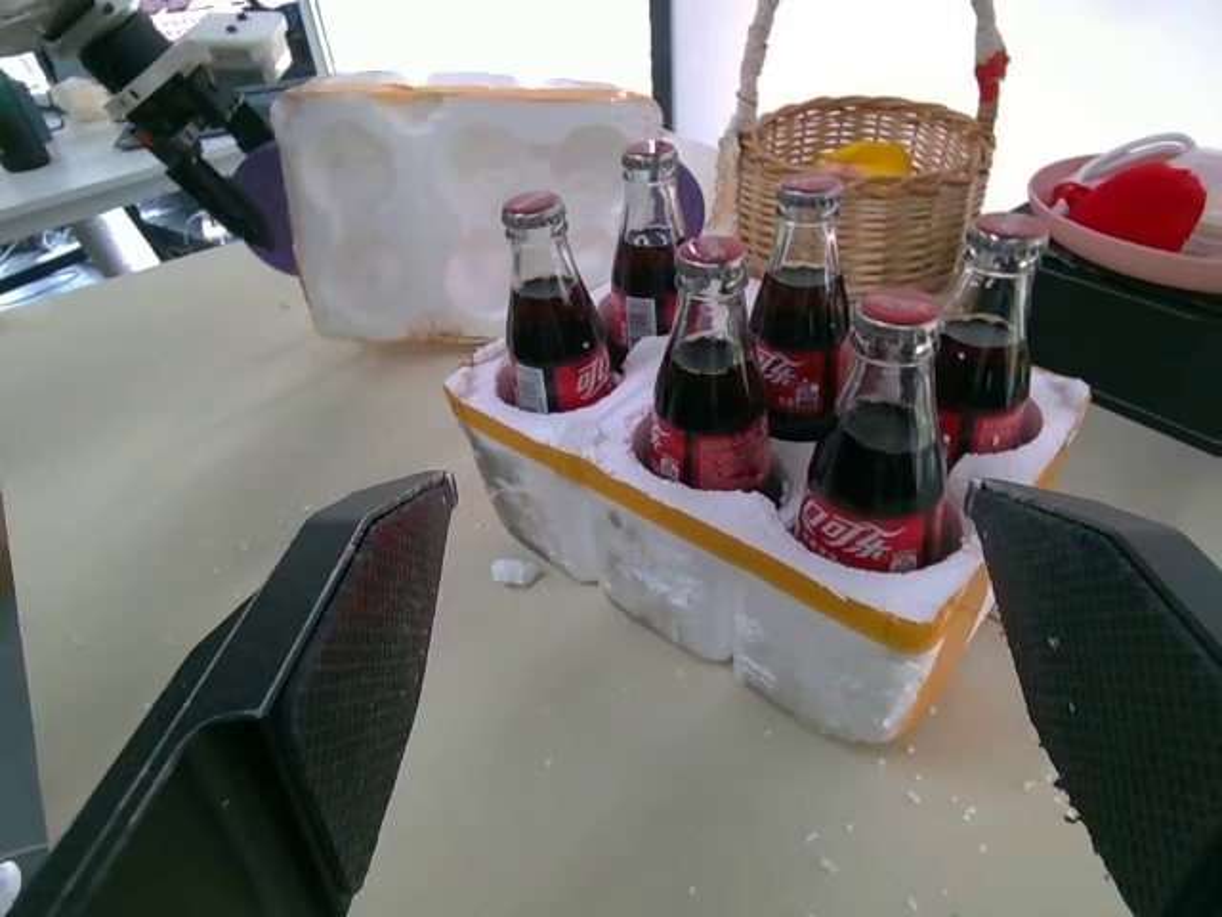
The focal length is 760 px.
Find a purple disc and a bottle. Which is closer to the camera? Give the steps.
Purple disc: pixel (260, 172), depth ≈ 49.3 cm
Bottle: pixel (554, 329), depth ≈ 33.5 cm
Compare the depths: 33.5 < 49.3
Closer: bottle
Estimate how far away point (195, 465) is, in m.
0.521
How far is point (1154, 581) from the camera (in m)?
0.068
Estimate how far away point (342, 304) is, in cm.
54.3
